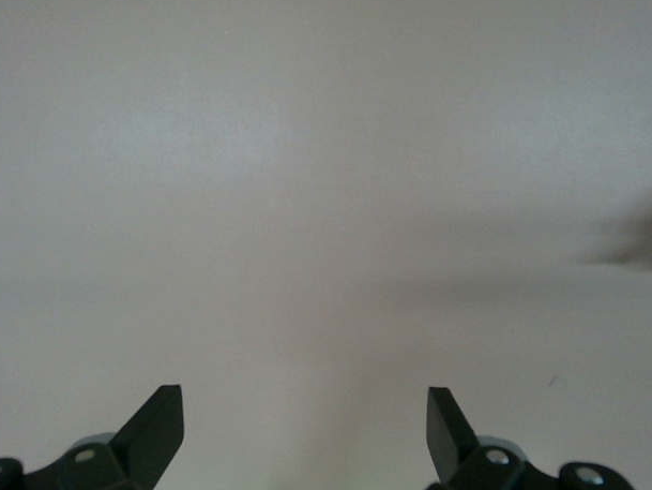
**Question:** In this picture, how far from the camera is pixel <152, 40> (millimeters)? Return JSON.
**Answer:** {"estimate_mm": 546}

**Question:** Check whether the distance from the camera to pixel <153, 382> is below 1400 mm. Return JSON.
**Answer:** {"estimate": true}

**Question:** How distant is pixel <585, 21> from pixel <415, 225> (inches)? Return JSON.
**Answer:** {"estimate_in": 13.0}

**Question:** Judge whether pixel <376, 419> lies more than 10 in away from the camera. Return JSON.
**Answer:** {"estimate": true}

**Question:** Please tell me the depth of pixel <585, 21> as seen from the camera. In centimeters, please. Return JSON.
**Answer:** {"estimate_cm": 52.4}

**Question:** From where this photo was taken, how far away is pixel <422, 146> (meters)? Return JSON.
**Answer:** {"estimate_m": 0.558}

